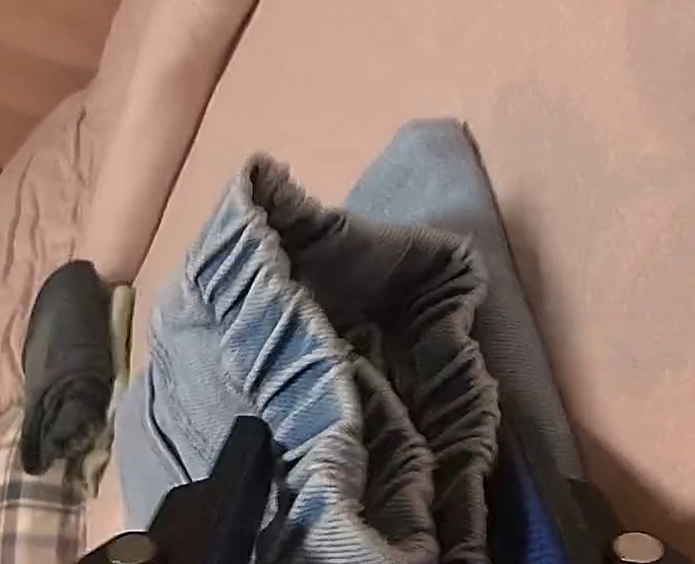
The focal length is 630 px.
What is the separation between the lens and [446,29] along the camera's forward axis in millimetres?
194

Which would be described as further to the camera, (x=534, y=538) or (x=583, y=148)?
(x=583, y=148)

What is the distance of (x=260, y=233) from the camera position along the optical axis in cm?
11.6

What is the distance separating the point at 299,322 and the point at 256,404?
0.019m

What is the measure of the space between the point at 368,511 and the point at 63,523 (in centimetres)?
87.0

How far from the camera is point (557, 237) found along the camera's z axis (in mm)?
127

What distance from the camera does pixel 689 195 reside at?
0.097m

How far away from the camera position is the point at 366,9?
26.9cm

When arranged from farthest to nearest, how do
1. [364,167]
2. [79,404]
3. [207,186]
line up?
[79,404] → [207,186] → [364,167]

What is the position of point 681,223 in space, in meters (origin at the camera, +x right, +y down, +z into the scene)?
(0.058, -0.010, 0.098)

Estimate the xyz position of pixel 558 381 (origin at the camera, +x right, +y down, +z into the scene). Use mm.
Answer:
(41, 20, 118)

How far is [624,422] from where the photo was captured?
0.100m

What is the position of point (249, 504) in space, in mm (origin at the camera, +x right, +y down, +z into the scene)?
(-16, 35, 95)

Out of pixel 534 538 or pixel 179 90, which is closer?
pixel 534 538

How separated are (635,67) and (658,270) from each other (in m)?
0.045

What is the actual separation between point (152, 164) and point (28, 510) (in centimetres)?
54.3

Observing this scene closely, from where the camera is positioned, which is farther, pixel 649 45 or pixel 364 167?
pixel 364 167

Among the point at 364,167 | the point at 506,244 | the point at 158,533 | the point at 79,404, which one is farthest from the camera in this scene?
the point at 79,404

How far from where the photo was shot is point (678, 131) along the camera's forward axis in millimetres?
102

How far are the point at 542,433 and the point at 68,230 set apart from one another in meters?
1.122

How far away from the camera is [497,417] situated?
0.366ft

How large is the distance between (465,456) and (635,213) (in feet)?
0.179

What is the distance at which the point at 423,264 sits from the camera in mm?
132
